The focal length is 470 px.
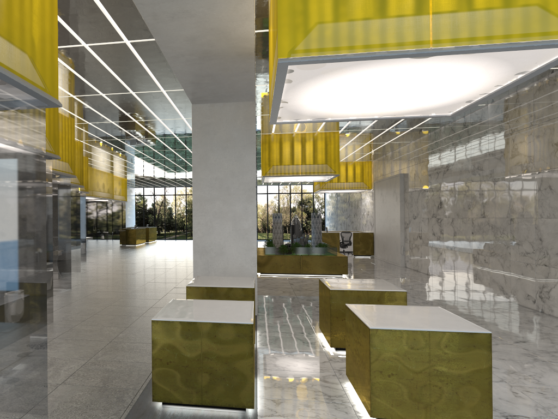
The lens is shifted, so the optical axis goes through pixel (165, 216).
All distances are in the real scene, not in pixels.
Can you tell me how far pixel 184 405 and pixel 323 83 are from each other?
450cm

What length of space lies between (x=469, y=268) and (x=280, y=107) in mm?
12591

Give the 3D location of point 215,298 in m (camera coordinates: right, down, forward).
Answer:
(0.93, 1.54, 8.77)

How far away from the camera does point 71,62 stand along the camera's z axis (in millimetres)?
10306

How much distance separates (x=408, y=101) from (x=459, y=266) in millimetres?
12341

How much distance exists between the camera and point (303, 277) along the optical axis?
18.8 m

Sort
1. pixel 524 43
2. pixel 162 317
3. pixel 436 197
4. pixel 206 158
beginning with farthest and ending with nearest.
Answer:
pixel 436 197 > pixel 206 158 > pixel 162 317 > pixel 524 43

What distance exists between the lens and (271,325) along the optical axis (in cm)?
1054

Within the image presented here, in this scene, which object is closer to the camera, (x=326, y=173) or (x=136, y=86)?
(x=136, y=86)

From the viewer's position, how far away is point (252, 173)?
38.3 ft

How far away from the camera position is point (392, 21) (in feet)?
15.9

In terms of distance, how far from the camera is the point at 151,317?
37.7 ft

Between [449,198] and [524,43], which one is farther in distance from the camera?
[449,198]

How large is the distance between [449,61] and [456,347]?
3.19m

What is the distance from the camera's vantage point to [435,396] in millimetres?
5310

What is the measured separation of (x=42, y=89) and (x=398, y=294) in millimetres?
6778

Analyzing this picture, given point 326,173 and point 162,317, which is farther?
point 326,173

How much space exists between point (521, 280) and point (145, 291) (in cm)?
1083

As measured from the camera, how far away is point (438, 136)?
60.1 feet

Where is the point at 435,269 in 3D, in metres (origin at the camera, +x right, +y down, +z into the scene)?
(10.88, 2.12, 18.78)

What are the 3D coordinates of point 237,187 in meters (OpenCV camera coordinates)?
(1.80, -0.72, 11.74)

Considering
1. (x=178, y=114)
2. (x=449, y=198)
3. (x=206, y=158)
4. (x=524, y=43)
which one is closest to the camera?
(x=524, y=43)

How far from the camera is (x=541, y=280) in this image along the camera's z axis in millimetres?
11802
